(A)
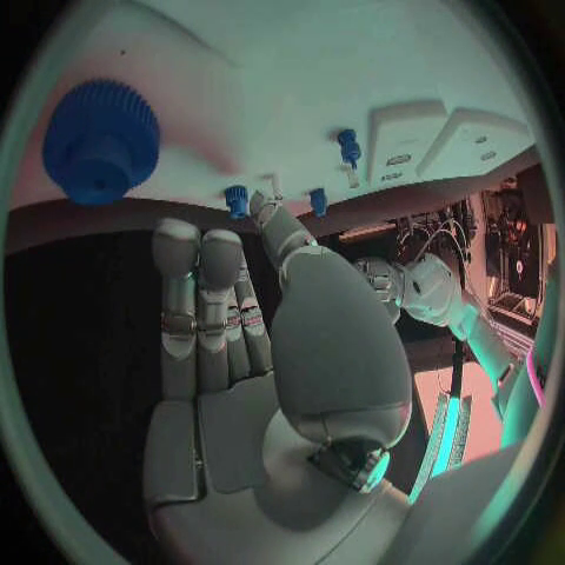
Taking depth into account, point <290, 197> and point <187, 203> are 12 cm apart.
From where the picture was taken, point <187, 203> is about 14 cm away.
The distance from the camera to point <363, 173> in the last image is 14 cm.
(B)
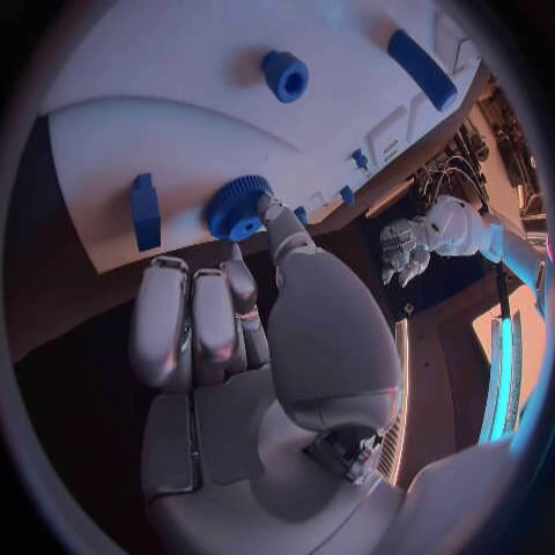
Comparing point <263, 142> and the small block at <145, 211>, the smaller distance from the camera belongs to the small block at <145, 211>.
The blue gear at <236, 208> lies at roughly 11 cm from the camera.
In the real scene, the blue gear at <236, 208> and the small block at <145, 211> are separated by 7 cm, point to point.
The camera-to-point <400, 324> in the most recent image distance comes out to 203 cm.
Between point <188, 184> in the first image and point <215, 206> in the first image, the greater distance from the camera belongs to point <215, 206> in the first image.
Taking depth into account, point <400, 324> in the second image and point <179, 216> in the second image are 301 cm apart.
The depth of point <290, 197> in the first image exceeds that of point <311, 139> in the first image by 10 cm.
